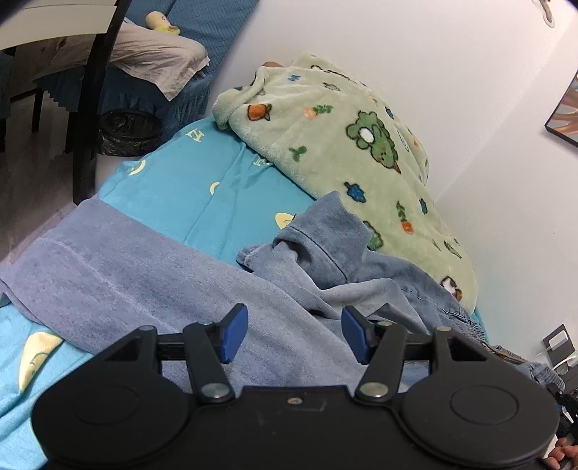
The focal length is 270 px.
(1) I'd like the distance from the camera to the surface at (155, 141). Roughly is fine. Don't use digits.
Solution: six hundred seventy-one millimetres
(2) Give the pixel coordinates of a green fleece blanket.
Solution: (346, 144)
(3) Is there a teal bed sheet in this image? Return a boolean.
Solution: true
(4) How far away from the viewer does the surface at (416, 68) sit? Roughly is fine. Don't use digits.
Solution: eight hundred eighty millimetres
